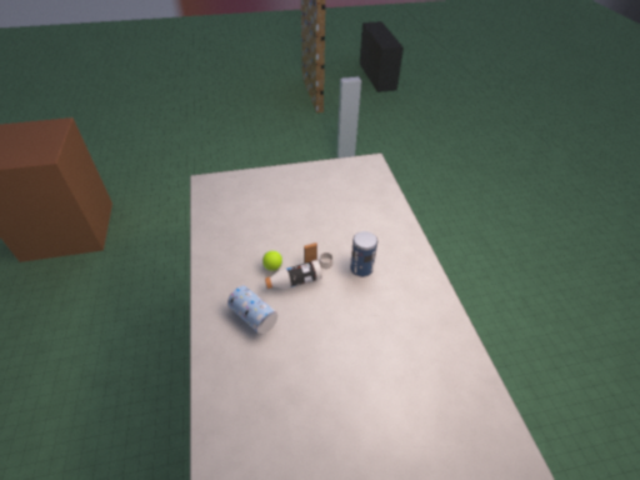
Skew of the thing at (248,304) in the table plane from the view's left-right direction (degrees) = 43
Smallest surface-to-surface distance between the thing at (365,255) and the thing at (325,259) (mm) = 49
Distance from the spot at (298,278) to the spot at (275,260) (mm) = 83
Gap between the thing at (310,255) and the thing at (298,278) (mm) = 17
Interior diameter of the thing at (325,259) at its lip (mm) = 37
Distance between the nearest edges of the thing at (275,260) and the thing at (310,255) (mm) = 59
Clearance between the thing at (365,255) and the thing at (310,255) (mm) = 93
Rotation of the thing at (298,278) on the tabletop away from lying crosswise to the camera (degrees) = 19
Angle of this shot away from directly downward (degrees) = 43
